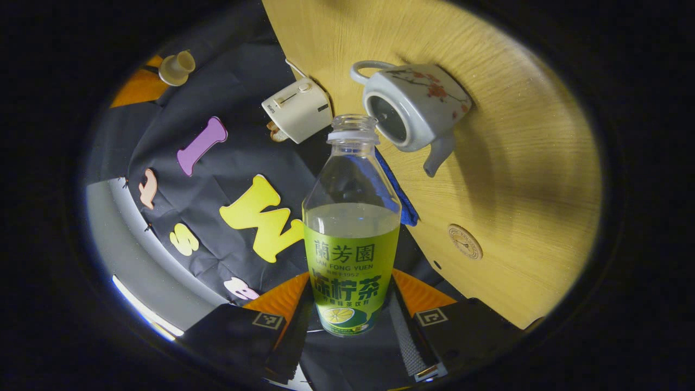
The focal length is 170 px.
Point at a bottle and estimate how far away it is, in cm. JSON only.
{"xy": [351, 205], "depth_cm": 8.8}
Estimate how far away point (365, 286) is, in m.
0.09
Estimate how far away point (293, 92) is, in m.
0.31
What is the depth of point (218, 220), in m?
0.60
